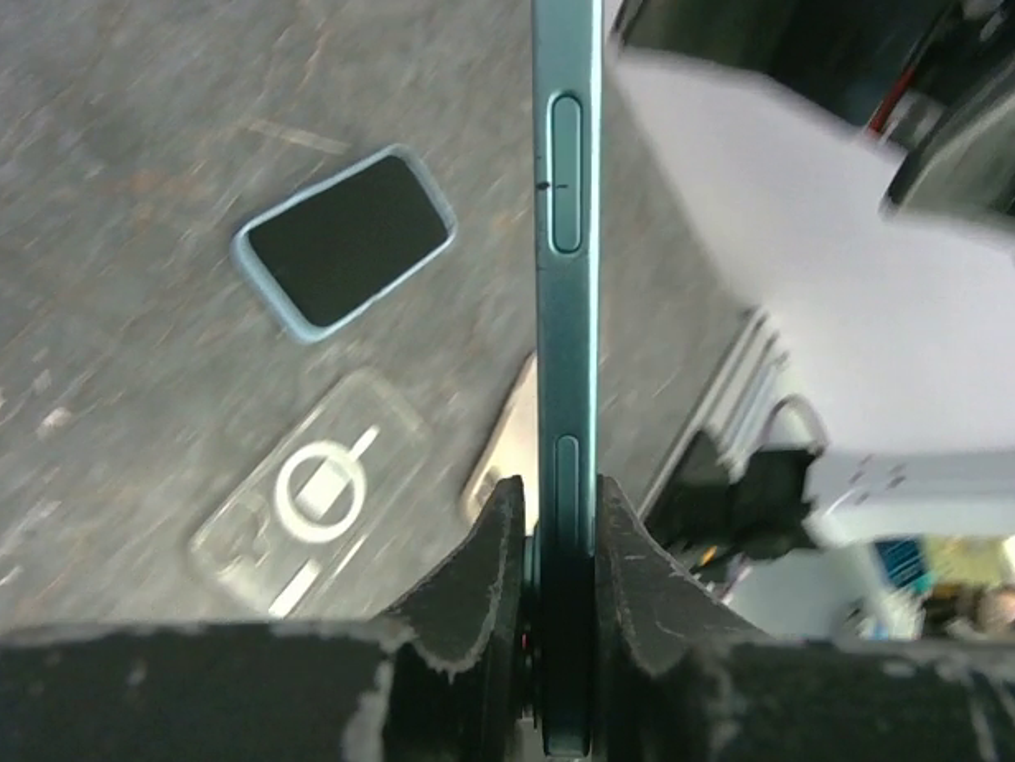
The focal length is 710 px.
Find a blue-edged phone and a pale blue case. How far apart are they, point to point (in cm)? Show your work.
Blue-edged phone: pixel (351, 235), depth ≈ 45.9 cm
Pale blue case: pixel (304, 330), depth ≈ 42.6 cm
Difference across the image ≈ 6.7 cm
Depth difference = 45.9 − 42.6 = 3.3 cm
Total distance = √(difference across the image² + depth difference²) = √(6.7² + 3.3²) = 7.5 cm
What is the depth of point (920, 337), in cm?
78.7
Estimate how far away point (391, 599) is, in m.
0.445
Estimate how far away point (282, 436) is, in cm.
41.0
